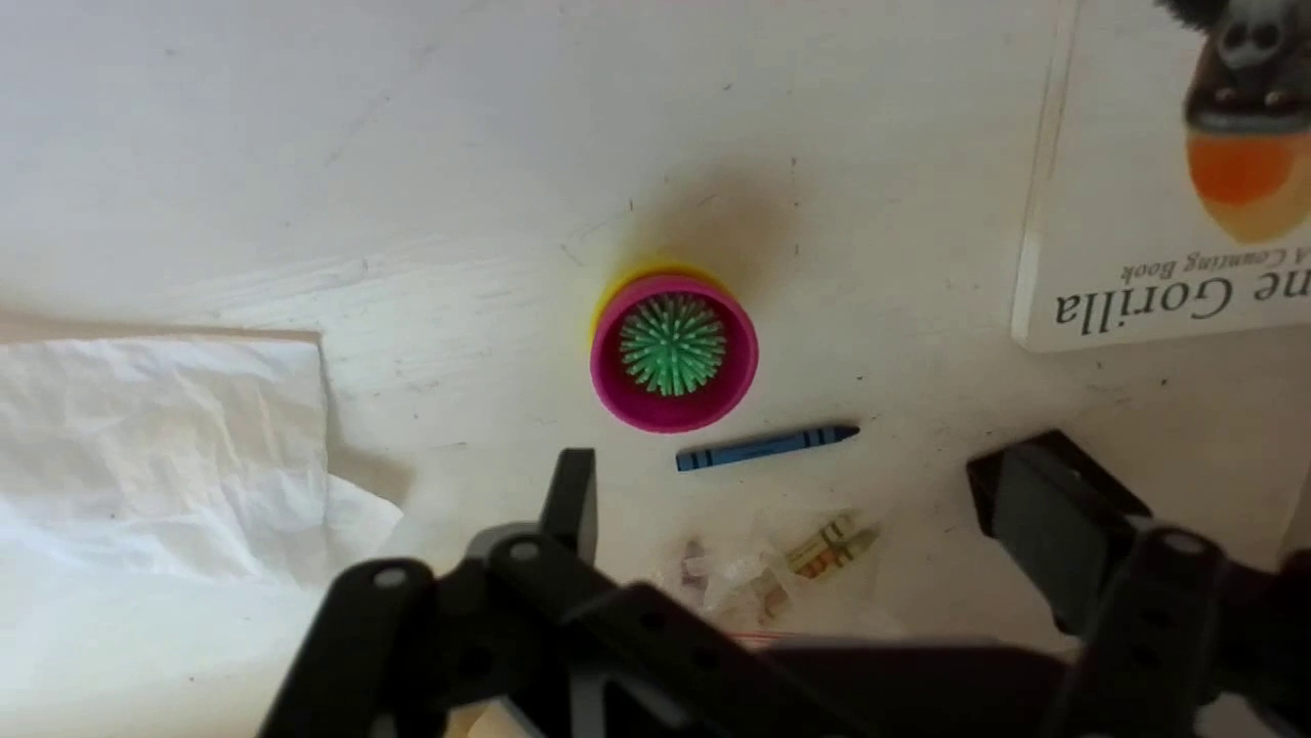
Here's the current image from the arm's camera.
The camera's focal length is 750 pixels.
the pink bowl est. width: 58 millimeters
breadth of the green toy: 38 millimeters
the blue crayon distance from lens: 343 millimeters
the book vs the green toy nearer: the green toy
